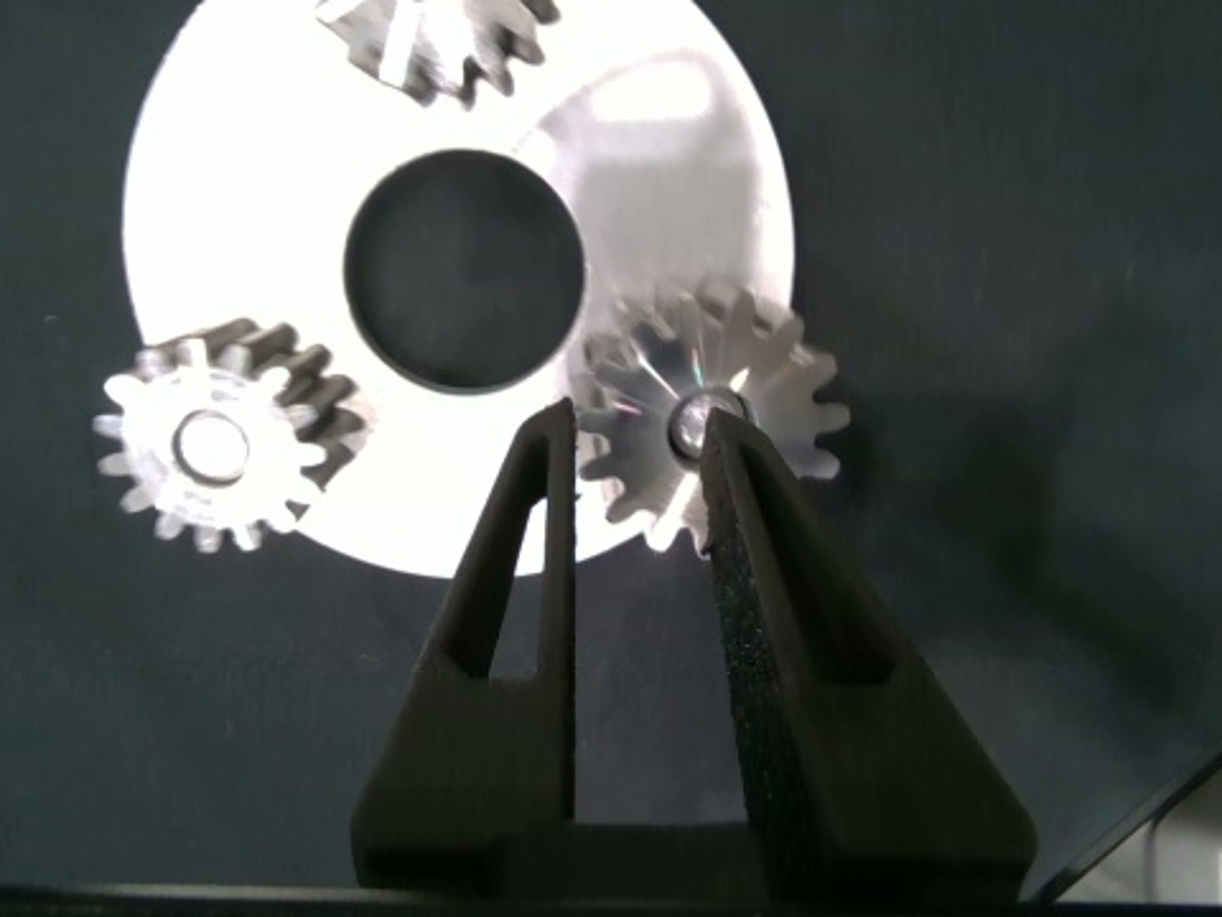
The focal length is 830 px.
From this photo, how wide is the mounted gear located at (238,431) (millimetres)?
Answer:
about 45 millimetres
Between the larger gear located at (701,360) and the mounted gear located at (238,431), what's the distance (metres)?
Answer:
about 0.088 metres
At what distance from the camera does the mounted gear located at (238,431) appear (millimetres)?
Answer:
about 157 millimetres
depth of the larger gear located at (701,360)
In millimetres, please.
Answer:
about 144 millimetres
